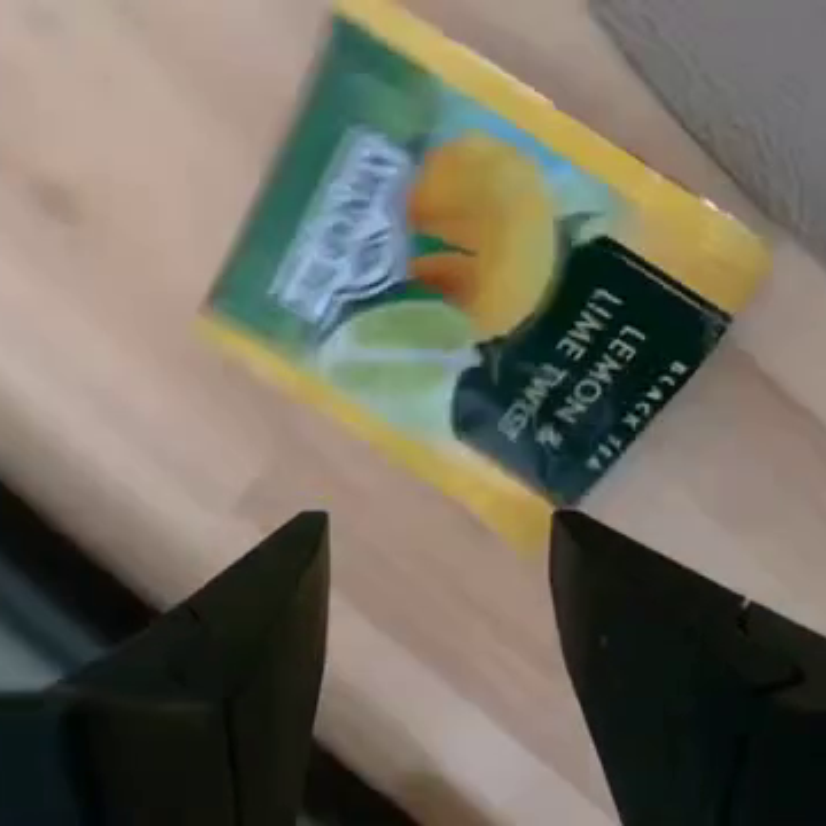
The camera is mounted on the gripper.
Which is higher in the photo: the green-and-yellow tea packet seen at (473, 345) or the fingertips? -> the green-and-yellow tea packet seen at (473, 345)
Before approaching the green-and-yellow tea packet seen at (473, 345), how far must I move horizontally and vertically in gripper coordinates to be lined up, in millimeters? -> right by 6 millimeters / up by 24 millimeters
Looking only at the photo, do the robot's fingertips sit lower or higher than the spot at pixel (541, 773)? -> higher
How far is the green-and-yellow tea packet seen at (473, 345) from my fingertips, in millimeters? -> 36 millimeters
